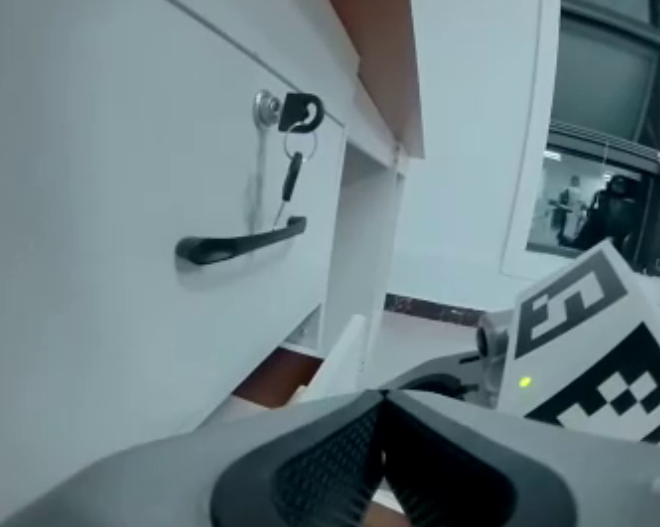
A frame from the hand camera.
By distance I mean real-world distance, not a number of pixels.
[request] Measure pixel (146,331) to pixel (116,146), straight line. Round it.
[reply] 3 inches
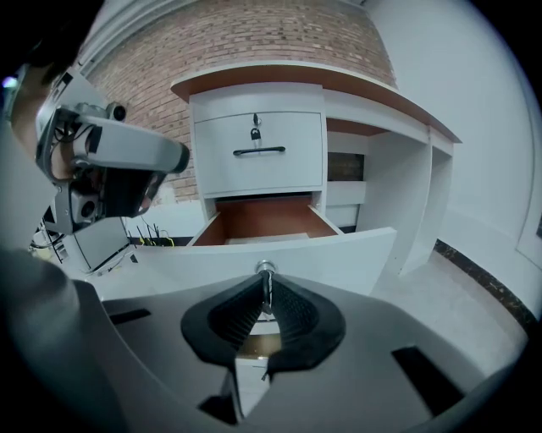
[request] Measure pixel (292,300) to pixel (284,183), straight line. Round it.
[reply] 10 inches
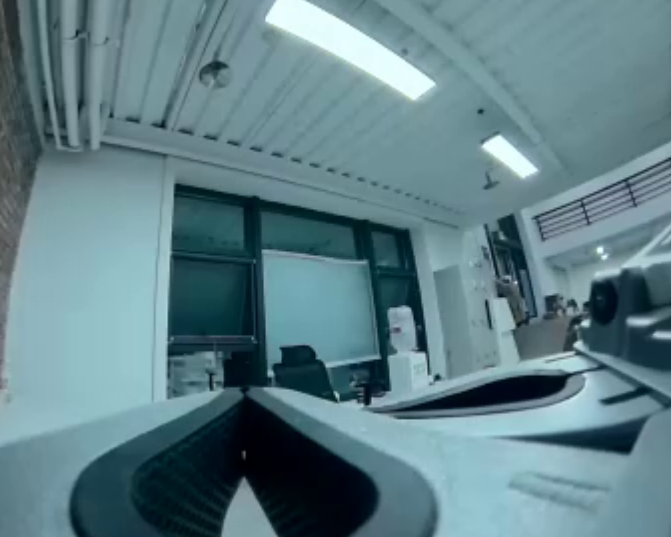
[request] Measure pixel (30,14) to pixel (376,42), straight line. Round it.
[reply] 74 inches
